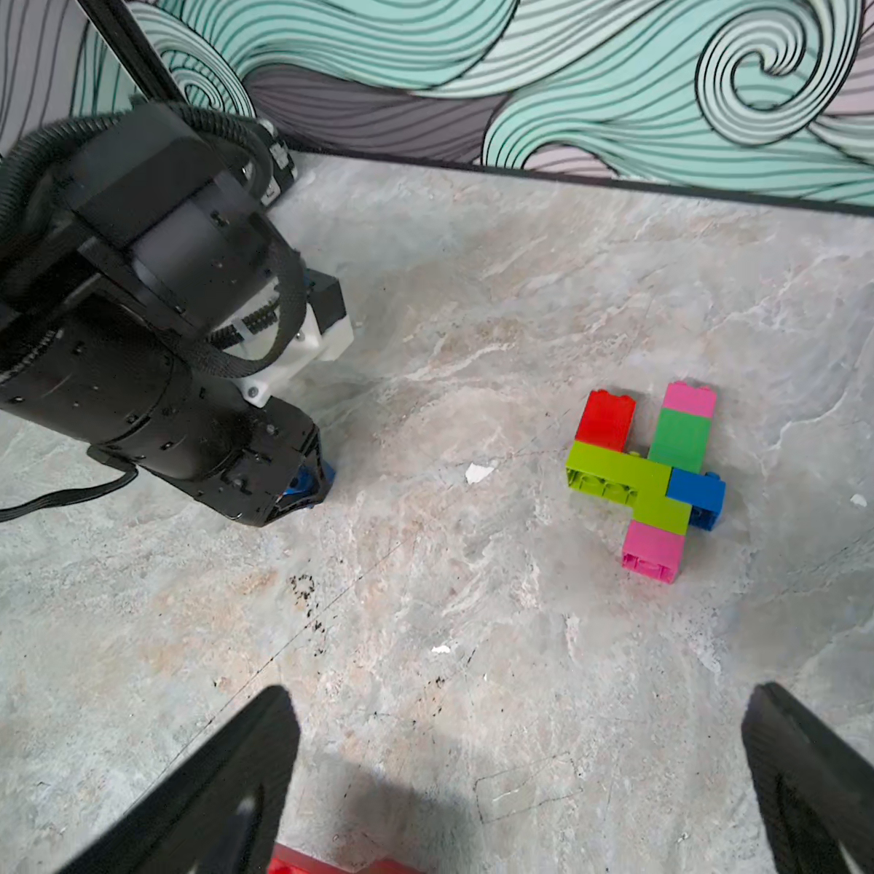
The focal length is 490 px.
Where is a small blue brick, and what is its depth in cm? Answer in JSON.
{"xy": [697, 489], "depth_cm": 30.2}
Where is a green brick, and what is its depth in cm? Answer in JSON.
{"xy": [682, 432], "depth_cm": 32.2}
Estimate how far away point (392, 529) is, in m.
0.348
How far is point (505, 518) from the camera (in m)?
0.341
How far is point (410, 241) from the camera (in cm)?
49.9
